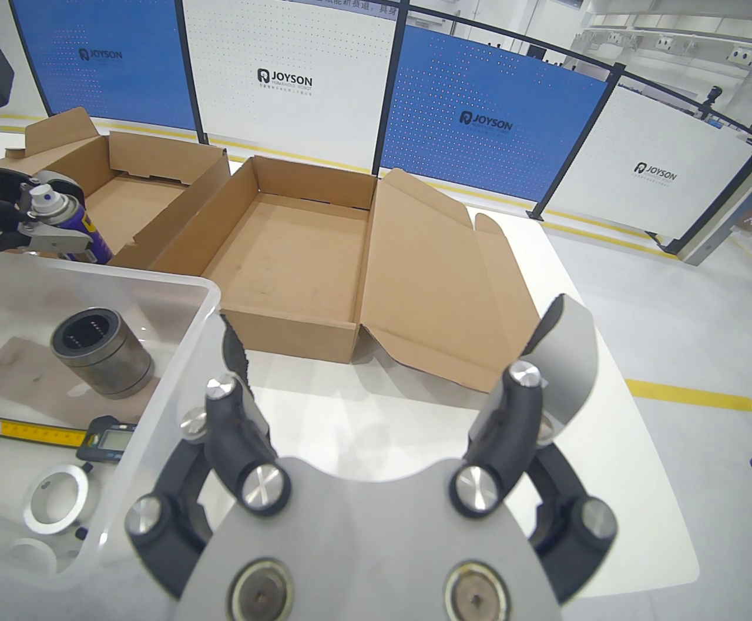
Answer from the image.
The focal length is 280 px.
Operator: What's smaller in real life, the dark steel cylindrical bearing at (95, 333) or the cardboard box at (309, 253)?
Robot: The dark steel cylindrical bearing.
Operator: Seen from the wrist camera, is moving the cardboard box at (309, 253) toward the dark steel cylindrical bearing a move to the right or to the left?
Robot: Left.
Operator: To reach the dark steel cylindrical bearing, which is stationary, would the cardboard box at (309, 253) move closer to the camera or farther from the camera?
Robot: Closer.
